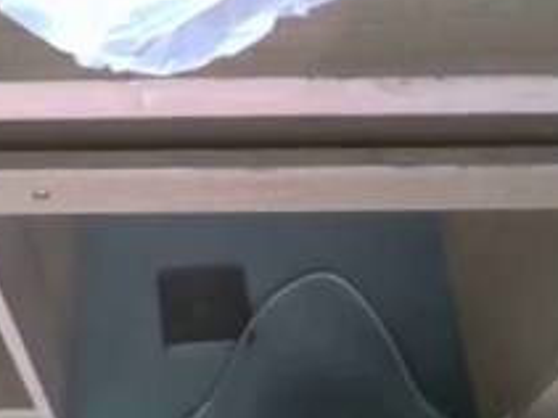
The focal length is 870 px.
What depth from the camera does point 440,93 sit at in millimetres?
435

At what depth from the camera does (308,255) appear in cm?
115.1

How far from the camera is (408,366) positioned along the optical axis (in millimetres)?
1086

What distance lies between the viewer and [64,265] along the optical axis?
979 mm

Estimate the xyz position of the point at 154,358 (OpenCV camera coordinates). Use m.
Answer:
(-0.155, 0.183, 1.059)

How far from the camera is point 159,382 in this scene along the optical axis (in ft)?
3.434

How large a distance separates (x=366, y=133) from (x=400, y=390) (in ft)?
2.016

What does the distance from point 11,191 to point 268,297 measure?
2.080 feet

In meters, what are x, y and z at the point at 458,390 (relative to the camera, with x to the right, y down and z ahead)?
(0.207, 0.216, 1.077)

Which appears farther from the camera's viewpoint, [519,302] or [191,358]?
[191,358]

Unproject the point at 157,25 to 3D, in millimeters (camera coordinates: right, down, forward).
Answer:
(-55, -81, 382)

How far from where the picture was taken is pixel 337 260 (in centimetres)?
115.1

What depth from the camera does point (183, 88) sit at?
0.414 metres

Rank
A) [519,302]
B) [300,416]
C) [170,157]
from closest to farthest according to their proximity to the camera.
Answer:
1. [170,157]
2. [519,302]
3. [300,416]

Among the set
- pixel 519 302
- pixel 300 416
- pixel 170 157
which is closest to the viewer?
pixel 170 157

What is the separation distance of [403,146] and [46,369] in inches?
19.05

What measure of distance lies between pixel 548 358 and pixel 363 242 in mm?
360

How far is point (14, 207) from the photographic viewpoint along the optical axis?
0.524 m

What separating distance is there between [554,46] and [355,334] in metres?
0.698

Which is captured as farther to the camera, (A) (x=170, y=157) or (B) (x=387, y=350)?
(B) (x=387, y=350)

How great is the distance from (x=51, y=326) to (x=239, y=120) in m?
0.478

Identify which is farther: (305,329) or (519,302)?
(305,329)

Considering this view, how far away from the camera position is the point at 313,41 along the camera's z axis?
43.1 centimetres
